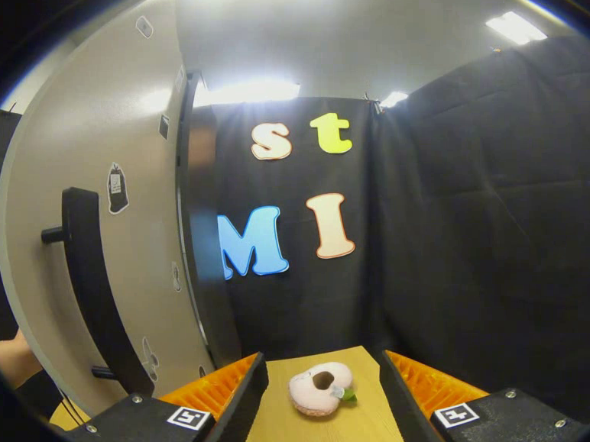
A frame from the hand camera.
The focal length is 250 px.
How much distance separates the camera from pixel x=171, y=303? The depth is 11.6 inches.
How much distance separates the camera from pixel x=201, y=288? The depth is 16.0 inches.
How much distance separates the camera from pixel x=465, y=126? The depth is 27.6 inches.
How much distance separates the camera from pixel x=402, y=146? The depth is 40.7 inches.
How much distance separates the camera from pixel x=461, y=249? The depth is 27.5 inches.
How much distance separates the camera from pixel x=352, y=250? The depth is 40.0 inches.
